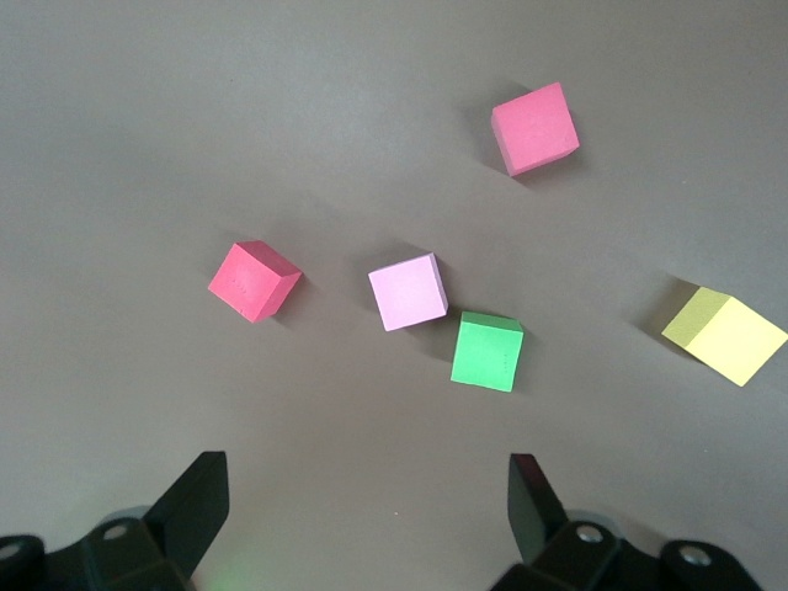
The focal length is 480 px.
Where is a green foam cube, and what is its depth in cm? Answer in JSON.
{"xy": [488, 350], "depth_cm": 46.2}
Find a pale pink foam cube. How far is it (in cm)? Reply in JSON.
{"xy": [408, 292], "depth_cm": 46.4}
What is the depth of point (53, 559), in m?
0.10
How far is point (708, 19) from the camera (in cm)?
43.8
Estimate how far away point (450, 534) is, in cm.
56.7
